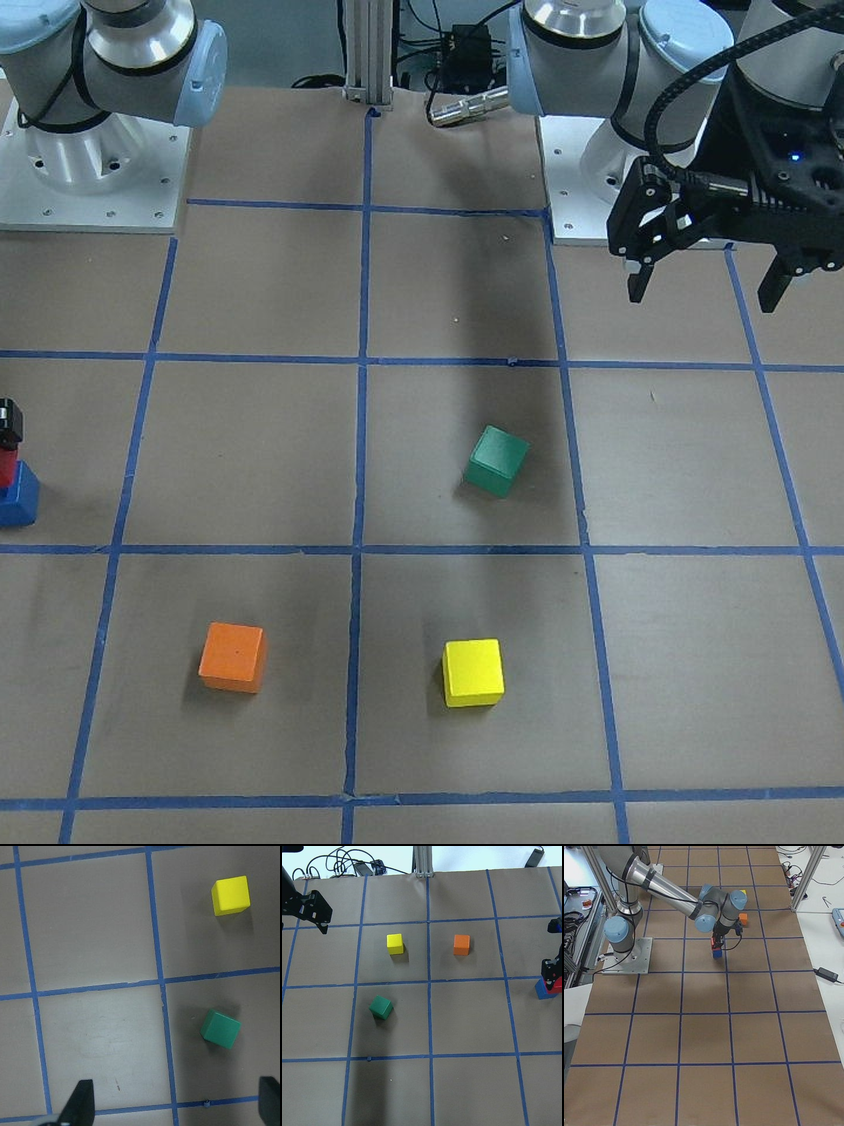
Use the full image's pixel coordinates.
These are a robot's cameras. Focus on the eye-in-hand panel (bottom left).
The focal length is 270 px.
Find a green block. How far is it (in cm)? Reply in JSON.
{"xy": [221, 1029], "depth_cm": 46.0}
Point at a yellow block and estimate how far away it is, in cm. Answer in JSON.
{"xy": [231, 895], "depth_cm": 44.5}
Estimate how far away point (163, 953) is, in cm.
50.4
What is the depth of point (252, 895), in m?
0.493
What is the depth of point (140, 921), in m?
0.501
